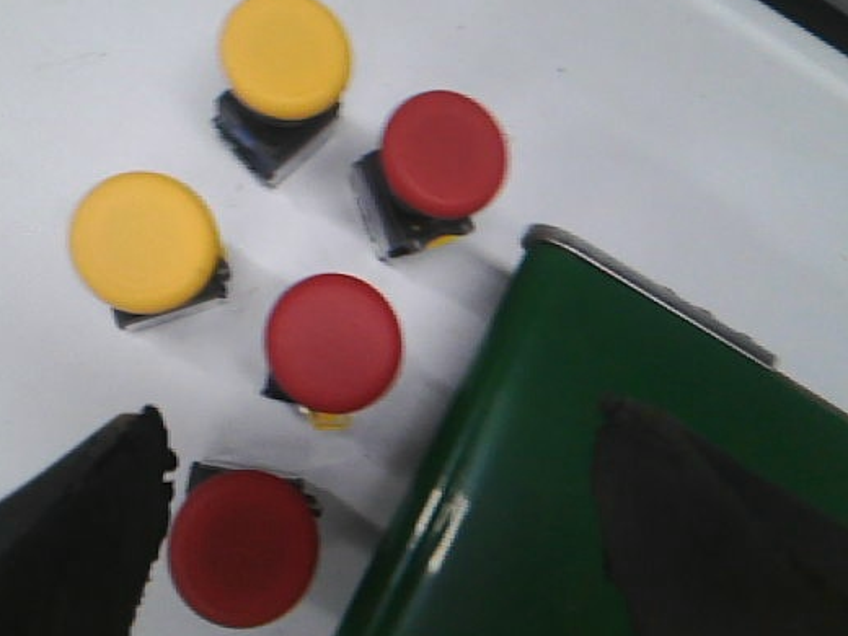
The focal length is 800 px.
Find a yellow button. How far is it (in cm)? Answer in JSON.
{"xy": [284, 43], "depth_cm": 22.9}
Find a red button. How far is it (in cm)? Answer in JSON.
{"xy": [243, 537], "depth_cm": 20.4}
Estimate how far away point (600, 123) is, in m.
0.324
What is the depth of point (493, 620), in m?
0.218
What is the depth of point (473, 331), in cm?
30.0
